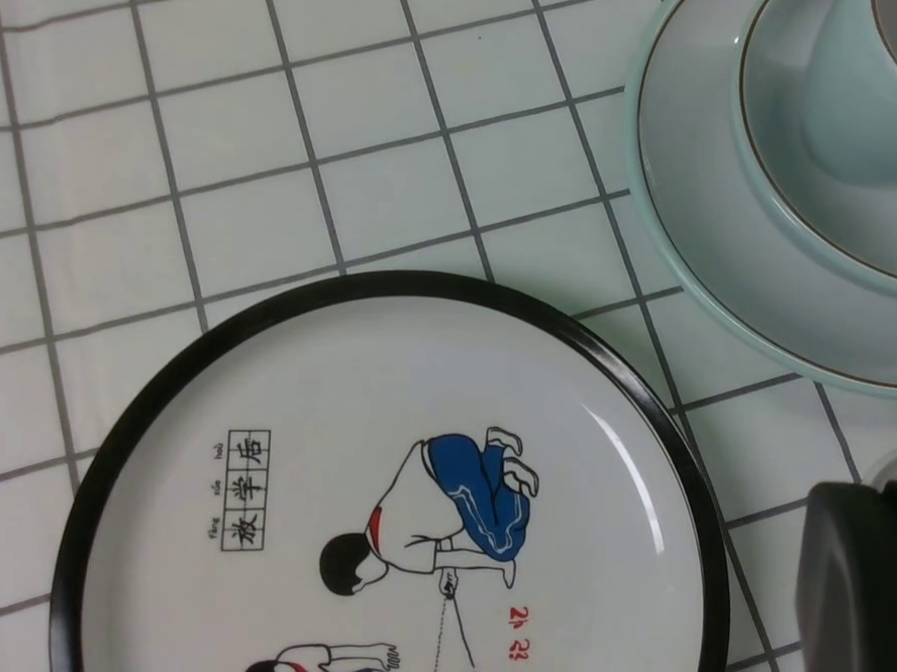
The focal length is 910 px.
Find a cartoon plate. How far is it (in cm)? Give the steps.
Location: (331, 380)
Opposite edges: (89, 471), (698, 471)
Span in the image = 698 − 89 = 609 px
Actual span ≈ 17.6 cm
Depth = focal length × actual span ÷ span in the image = 910 × 17.6 ÷ 609 = 26.3 cm
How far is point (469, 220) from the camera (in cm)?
31.6
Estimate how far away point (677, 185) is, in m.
0.310
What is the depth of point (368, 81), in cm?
32.9
